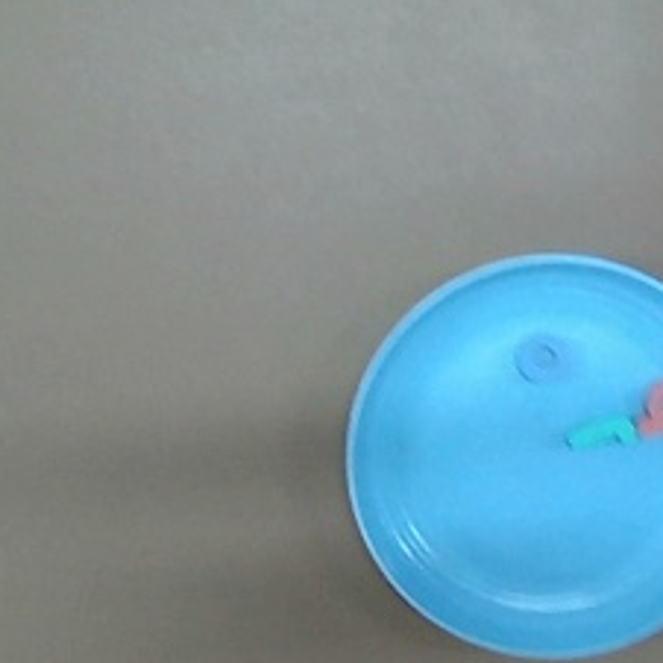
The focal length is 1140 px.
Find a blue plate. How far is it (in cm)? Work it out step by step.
Position in the image: (555, 432)
Endpoints: (552, 256), (552, 655)
Span in pixels = 655 - 256 = 399 px
True span ~ 19.4 cm
Distance = focal length * true span / span in pixels = 1140 * 19.4 / 399 = 55.4 cm
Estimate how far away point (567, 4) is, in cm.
54.0
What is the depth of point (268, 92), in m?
0.54
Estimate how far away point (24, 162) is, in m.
0.55
